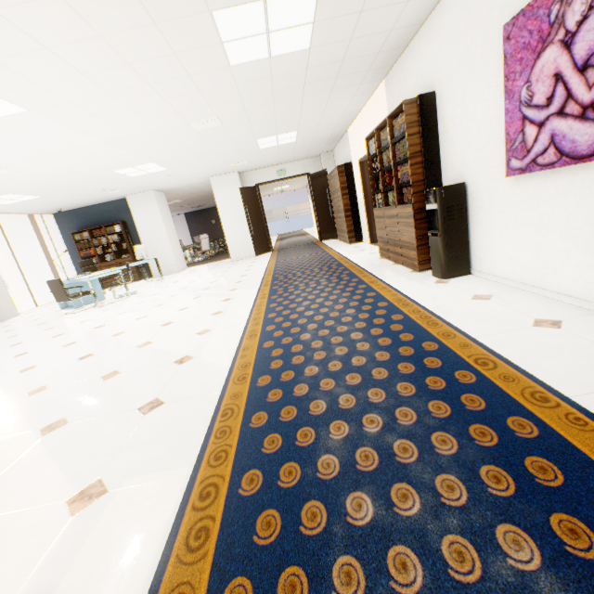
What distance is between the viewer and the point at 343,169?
822 centimetres

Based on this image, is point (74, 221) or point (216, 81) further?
point (74, 221)

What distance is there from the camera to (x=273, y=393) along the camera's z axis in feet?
6.69

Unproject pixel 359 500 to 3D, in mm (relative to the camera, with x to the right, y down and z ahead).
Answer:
(248, 807, 1177)

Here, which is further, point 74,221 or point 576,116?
point 74,221

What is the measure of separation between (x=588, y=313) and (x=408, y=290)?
1600mm

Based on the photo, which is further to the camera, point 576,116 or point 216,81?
point 216,81

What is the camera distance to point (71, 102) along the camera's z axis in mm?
3656

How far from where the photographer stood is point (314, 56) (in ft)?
12.4

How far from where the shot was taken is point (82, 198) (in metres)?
9.27

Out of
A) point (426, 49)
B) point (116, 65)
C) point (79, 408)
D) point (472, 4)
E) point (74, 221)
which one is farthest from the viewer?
point (74, 221)

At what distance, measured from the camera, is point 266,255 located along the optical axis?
415 inches

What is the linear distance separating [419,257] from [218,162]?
672 cm

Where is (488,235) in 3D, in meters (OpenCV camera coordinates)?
(2.09, -0.67, 3.23)

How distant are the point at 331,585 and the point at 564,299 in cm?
274

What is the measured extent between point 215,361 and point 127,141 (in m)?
4.84

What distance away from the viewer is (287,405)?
6.15ft

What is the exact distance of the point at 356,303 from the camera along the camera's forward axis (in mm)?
3502

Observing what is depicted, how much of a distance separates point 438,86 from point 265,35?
208cm

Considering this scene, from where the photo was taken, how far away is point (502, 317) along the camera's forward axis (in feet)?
7.93

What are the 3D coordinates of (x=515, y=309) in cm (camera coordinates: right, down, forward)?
(185, 11, 251)

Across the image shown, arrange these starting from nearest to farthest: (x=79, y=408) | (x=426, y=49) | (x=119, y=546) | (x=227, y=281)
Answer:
(x=119, y=546) → (x=79, y=408) → (x=426, y=49) → (x=227, y=281)

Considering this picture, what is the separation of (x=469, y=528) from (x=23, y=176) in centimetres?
858
